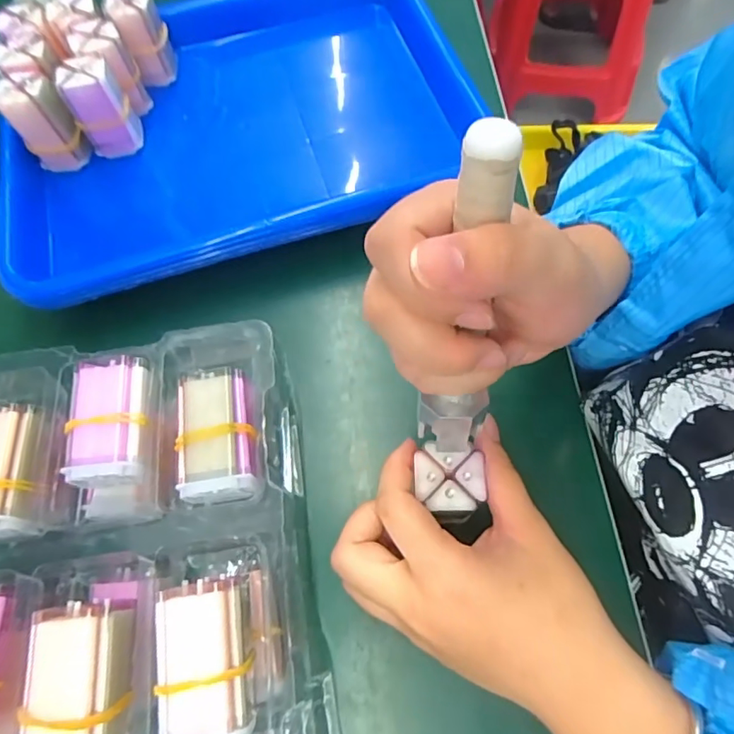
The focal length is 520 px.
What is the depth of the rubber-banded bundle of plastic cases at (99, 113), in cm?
36.8
